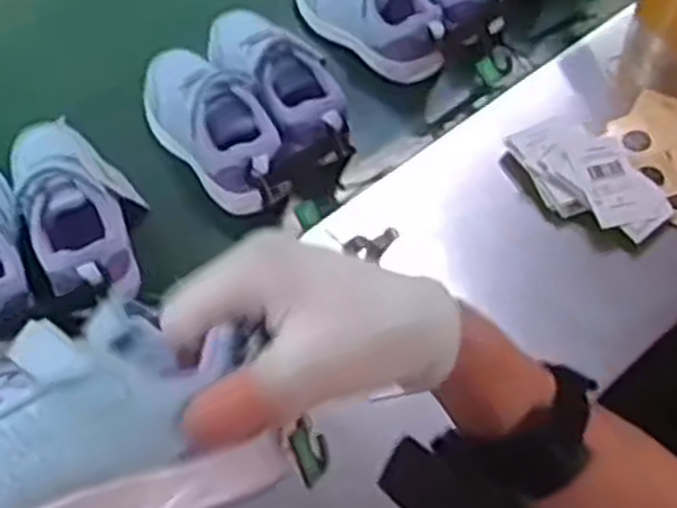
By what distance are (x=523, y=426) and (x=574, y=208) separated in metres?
0.34

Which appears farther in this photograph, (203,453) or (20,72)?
(20,72)

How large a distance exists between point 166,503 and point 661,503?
21.8 cm

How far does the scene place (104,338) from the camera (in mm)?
391

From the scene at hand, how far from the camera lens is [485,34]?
808 mm

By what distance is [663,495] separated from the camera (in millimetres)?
400

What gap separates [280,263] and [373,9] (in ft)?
1.61

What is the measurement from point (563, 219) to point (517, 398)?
336mm

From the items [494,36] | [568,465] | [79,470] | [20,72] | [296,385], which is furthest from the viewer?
[20,72]

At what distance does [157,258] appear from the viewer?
1.19 metres

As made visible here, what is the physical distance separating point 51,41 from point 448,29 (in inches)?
22.52

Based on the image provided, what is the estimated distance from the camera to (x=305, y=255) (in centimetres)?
39.4

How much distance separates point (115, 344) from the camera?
0.39 m

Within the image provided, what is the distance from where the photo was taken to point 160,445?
0.33m

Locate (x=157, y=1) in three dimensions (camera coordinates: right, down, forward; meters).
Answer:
(-0.228, -0.319, 1.130)

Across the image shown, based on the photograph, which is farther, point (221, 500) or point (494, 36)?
point (494, 36)

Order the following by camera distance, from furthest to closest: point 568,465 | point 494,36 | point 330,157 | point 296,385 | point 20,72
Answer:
1. point 20,72
2. point 494,36
3. point 330,157
4. point 568,465
5. point 296,385

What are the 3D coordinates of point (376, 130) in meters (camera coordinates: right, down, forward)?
(0.036, -0.117, 0.850)

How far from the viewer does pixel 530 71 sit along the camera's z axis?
828 mm

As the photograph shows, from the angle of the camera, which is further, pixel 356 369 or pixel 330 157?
pixel 330 157

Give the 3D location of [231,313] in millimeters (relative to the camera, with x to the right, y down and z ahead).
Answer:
(-44, 24, 368)

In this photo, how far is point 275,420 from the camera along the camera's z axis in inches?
13.76

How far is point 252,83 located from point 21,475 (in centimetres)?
47.3
